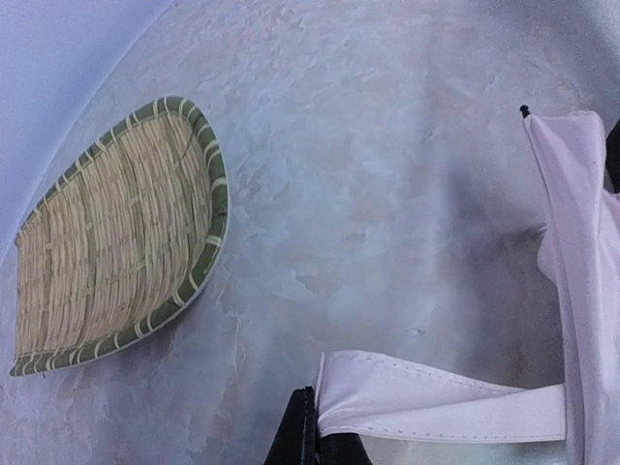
Along the camera's depth axis, how much farther is pixel (512, 60) than pixel (453, 223)?
A. 16 mm
B. 134 mm
C. 32 mm
D. 66 mm
C. 32 mm
What distance separates pixel (420, 185) from the camera?
A. 171 mm
B. 87 mm
A. 171 mm
Next: depth of pixel (263, 351) minus depth of pixel (575, 285).
A. 72 mm
B. 40 mm
A. 72 mm
